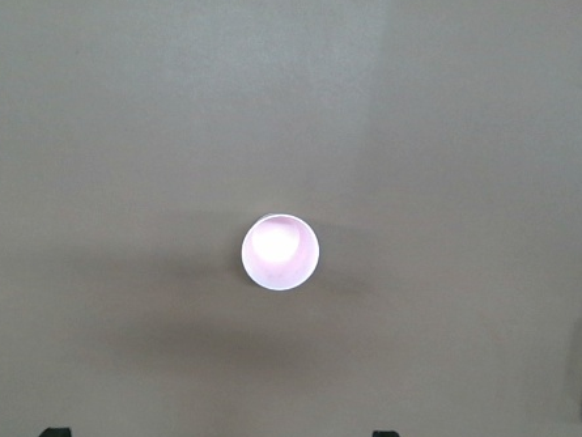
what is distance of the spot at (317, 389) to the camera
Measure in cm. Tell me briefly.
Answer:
About 61.3 cm.
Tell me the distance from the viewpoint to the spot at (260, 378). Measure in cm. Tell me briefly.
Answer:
60.4 cm.
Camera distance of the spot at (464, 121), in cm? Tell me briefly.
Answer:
I'd estimate 58.2 cm.
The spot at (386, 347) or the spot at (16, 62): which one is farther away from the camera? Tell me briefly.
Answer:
The spot at (386, 347) is farther.
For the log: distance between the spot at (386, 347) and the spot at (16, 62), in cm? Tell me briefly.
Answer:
Roughly 52.4 cm.
